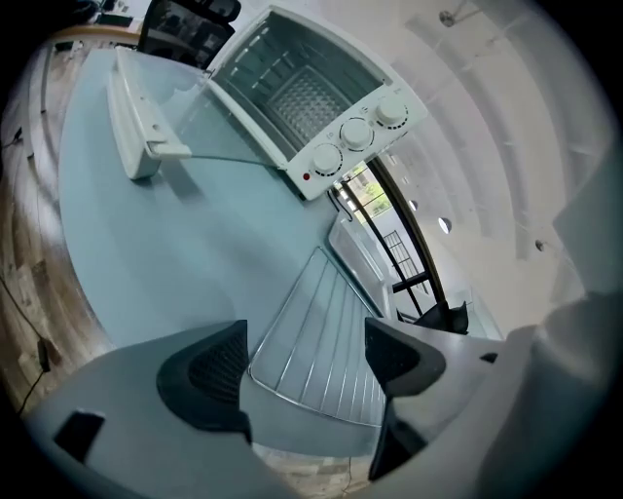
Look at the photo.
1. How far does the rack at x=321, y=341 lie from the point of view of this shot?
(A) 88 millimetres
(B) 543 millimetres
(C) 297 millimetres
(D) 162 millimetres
D
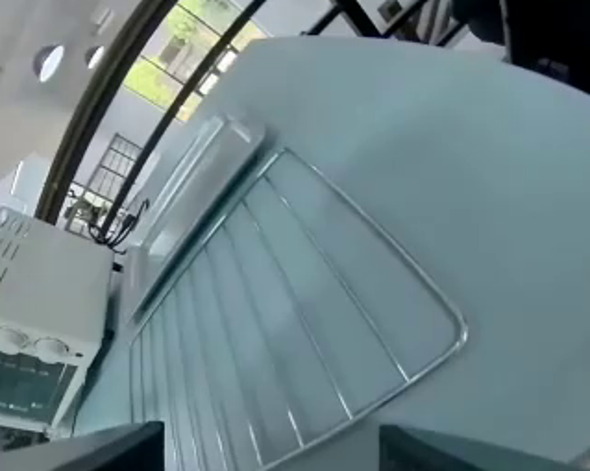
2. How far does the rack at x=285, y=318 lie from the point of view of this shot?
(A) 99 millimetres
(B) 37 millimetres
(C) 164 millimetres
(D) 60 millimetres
C
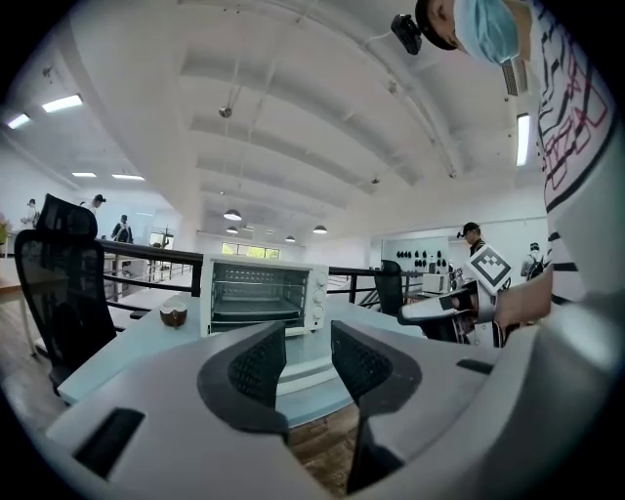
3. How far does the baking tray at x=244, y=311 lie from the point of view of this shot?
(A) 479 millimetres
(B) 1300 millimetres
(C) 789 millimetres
A
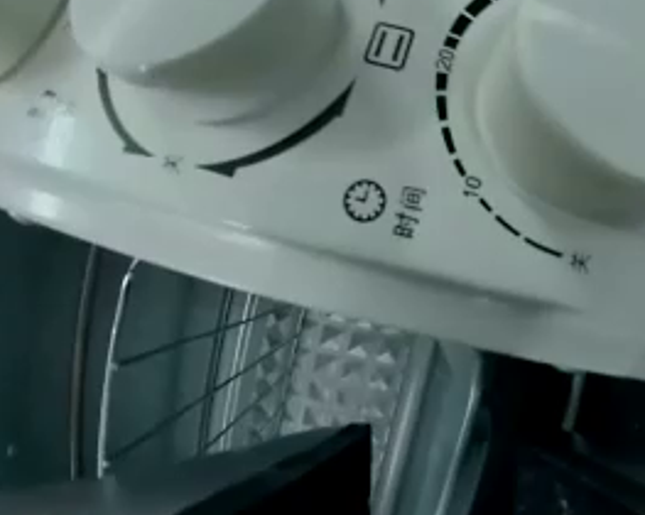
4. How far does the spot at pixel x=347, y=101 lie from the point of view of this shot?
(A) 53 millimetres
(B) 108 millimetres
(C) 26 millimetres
A
